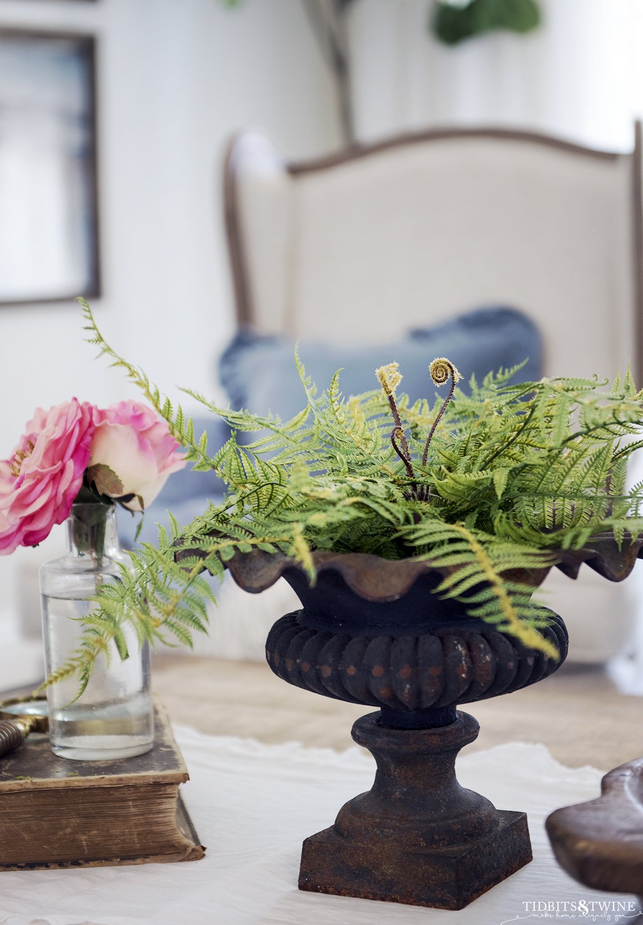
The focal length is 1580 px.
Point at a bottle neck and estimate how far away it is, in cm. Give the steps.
Location: (92, 532)
Edges: (89, 503), (95, 562)
Apparent size = sqrt((95 - 89)^2 + (562 - 503)^2) = 59 px
Physical size ≈ 3.8 cm
Depth = focal length * physical size / apparent size = 1580 * 3.8 / 59 = 101.8 cm
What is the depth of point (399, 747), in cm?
91.4
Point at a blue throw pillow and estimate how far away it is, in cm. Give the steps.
Location: (413, 352)
Edges: (222, 379), (538, 338)
Apparent size = sqrt((538 - 222)^2 + (379 - 338)^2) = 319 px
Physical size ≈ 41.0 cm
Depth = focal length * physical size / apparent size = 1580 * 41.0 / 319 = 203.1 cm
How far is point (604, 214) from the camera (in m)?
2.11
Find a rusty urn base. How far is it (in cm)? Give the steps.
Location: (416, 824)
Edges: (299, 885), (478, 795)
Apparent size = sqrt((478 - 299)^2 + (885 - 795)^2) = 200 px
Physical size ≈ 11.7 cm
Depth = focal length * physical size / apparent size = 1580 * 11.7 / 200 = 92.4 cm
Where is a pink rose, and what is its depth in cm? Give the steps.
Location: (132, 453)
Edges: (123, 401), (142, 510)
Apparent size = sqrt((142 - 123)^2 + (510 - 401)^2) = 111 px
Physical size ≈ 6.9 cm
Depth = focal length * physical size / apparent size = 1580 * 6.9 / 111 = 98.2 cm
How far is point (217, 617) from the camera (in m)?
1.71
